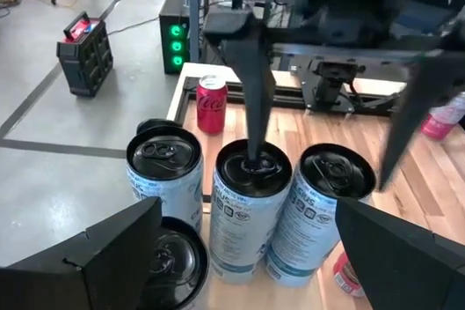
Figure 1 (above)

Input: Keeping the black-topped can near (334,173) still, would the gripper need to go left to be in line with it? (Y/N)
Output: N.
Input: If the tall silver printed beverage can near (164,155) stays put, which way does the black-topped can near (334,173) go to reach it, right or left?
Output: left
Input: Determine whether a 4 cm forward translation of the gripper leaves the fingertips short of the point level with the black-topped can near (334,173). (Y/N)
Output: Y.
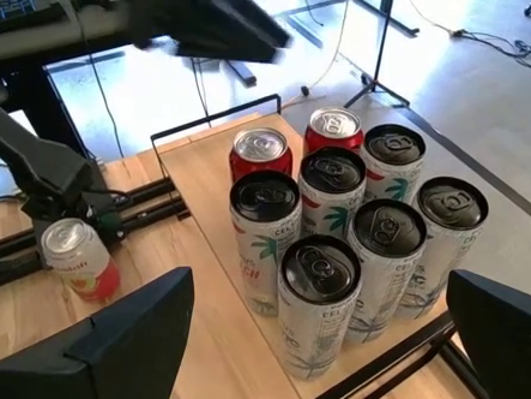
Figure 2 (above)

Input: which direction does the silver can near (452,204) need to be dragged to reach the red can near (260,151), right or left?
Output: left
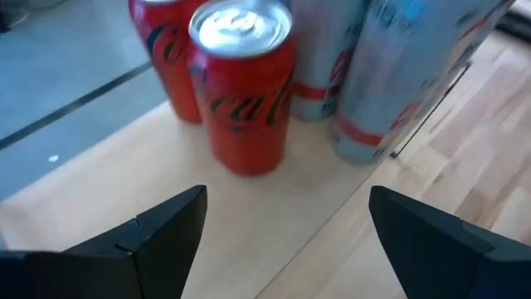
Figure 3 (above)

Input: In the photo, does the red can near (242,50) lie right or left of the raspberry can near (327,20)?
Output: left
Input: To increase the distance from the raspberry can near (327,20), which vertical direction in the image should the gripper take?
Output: down
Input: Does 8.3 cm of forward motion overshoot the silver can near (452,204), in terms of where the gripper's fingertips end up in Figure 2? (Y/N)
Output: N.
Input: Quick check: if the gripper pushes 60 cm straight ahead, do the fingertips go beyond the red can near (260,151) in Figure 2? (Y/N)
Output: Y.
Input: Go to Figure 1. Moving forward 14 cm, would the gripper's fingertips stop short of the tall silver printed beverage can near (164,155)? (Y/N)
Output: N.
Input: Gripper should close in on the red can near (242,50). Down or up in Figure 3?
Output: up
